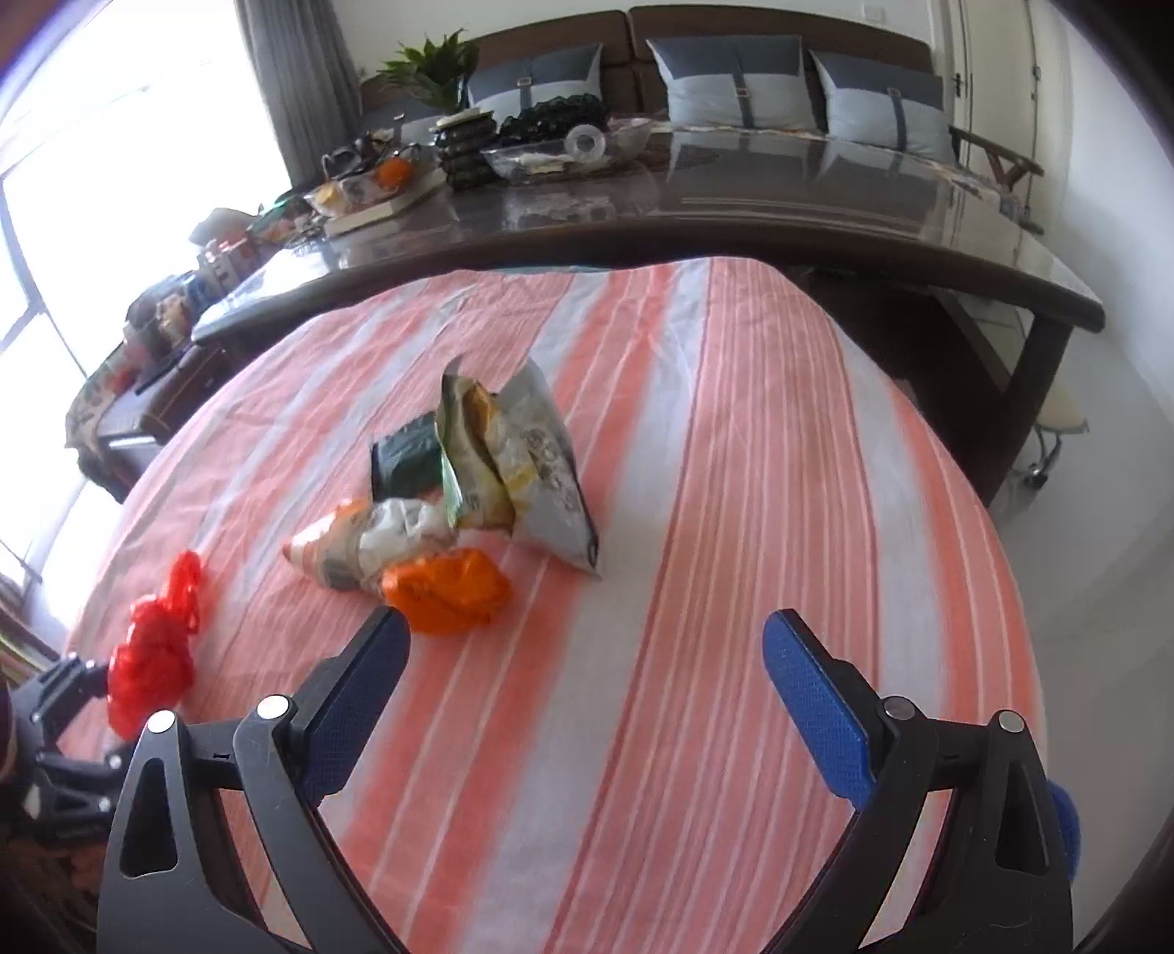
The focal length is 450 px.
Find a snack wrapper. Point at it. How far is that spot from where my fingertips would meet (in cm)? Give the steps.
Where the fingertips would meet: at (586, 610), depth ≈ 12.9 cm
Snack wrapper: at (507, 459), depth ≈ 15.8 cm
Ahead = object depth - fingertip depth = 15.8 - 12.9 = 2.9 cm
Right of the fingertips ≈ -2.7 cm
Down from the fingertips ≈ -4.6 cm
Total distance = sqrt(ahead^2 + right^2 + down^2) = sqrt(2.9^2 + (-2.7)^2 + (-4.6)^2) = 6.1 cm
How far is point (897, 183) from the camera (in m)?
0.42
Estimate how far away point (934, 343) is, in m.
0.59
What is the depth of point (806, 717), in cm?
8.1
